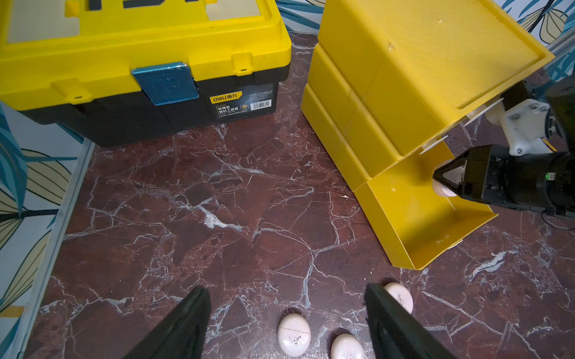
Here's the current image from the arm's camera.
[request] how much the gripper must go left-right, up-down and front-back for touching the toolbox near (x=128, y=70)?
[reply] 0.192 metres left; 0.088 metres up; 0.210 metres forward
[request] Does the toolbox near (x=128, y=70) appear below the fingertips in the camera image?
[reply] no
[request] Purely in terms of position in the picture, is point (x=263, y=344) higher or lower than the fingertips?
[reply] lower
